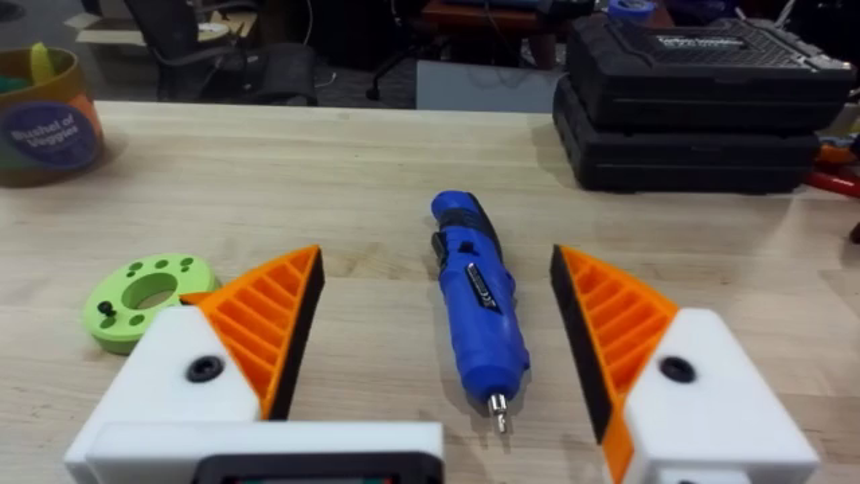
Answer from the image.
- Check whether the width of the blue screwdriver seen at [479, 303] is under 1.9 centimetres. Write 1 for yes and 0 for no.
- 0
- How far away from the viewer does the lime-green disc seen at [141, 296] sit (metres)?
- Roughly 0.378 metres from the viewpoint.
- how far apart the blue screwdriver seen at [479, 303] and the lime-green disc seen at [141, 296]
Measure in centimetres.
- Around 26.0 centimetres.
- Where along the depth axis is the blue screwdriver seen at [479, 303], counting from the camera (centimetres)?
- The camera is 32.6 centimetres from the blue screwdriver seen at [479, 303].
